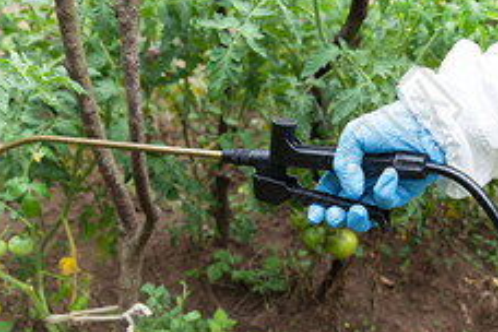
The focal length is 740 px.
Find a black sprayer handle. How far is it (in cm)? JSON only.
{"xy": [322, 162], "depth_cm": 61.1}
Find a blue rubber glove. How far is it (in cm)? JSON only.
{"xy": [383, 186], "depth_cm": 61.0}
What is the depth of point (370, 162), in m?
0.626
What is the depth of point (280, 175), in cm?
60.9
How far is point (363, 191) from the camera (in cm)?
64.5
